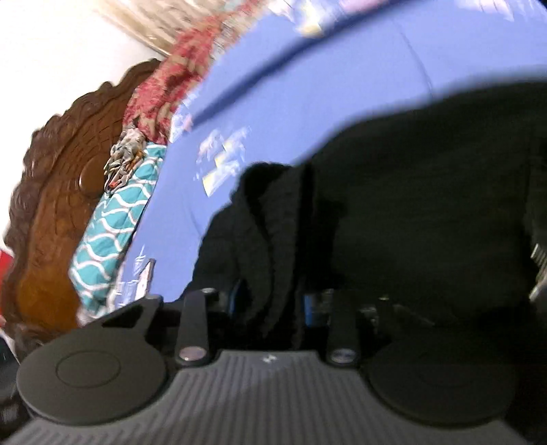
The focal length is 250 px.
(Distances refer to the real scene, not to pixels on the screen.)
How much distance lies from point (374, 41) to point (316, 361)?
0.35 m

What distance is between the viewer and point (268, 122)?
341 millimetres

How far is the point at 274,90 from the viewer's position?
1.277 ft

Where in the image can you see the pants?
(410, 192)

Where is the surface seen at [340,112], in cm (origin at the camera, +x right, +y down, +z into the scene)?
(7.1, -11.2, 23.8)

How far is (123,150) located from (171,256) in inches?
21.90

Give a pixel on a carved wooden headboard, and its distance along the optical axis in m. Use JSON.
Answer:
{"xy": [51, 205], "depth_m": 0.747}

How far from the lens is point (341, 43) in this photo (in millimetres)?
310

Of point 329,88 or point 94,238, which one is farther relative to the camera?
point 94,238

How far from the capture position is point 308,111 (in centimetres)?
28.0

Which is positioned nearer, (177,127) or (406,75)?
(406,75)

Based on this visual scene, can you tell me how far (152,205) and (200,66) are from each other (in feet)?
1.48

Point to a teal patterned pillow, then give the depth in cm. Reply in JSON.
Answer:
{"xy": [113, 219], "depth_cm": 61.8}

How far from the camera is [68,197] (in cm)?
79.1

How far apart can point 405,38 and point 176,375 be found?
34.8cm

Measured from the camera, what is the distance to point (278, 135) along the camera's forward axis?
300 millimetres

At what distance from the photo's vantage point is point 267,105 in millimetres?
376

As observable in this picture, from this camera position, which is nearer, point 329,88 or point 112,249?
point 329,88

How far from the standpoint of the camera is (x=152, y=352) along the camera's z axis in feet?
0.17

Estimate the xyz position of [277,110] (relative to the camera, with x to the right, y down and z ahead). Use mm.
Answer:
(10, -160, 343)
